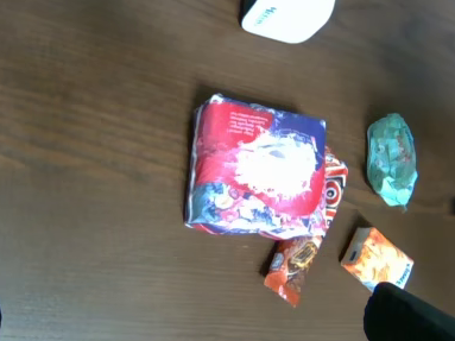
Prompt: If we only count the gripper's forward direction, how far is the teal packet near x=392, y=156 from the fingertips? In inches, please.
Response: Along where the gripper points, the separation between its tips and the teal packet near x=392, y=156 is 13.1 in.

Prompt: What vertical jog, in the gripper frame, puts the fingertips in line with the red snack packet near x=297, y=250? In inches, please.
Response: For the arm to point straight at the red snack packet near x=297, y=250, its up/down shift in the gripper frame is 6.8 in down.

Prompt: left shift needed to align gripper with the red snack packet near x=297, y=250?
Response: No

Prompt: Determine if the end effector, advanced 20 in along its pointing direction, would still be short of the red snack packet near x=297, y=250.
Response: No

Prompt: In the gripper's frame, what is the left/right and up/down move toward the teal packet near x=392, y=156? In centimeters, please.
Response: To line the gripper up with the teal packet near x=392, y=156 in its own frame, it should move 24.4 cm right and 11.1 cm down.

